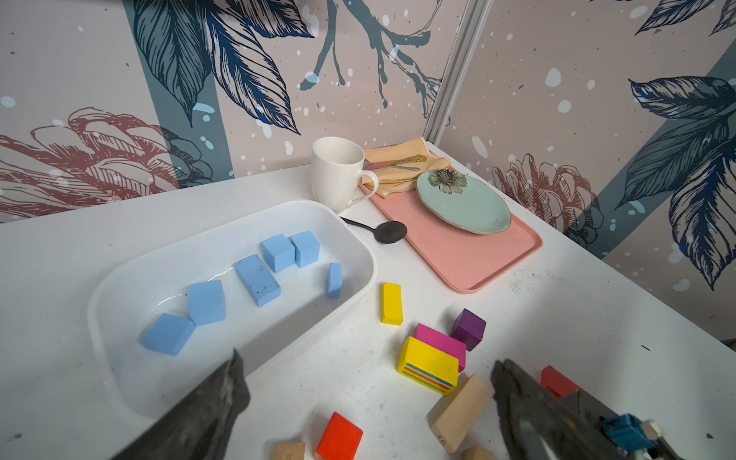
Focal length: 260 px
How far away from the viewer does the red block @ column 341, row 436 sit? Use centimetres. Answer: 21.2 cm.
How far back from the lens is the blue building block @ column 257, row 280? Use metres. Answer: 0.311 m.
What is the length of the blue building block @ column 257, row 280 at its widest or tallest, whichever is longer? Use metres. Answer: 0.063 m.
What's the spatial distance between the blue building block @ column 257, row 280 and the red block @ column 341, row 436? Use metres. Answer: 0.179 m.
